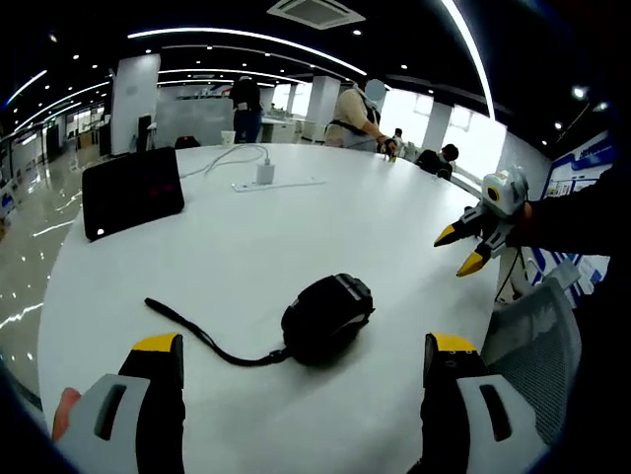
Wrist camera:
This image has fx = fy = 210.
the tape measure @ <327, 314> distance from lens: 15 centimeters.
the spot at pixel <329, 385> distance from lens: 17 centimeters.
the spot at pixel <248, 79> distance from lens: 208 centimeters.
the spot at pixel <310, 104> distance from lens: 521 centimeters.
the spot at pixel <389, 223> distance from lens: 50 centimeters.
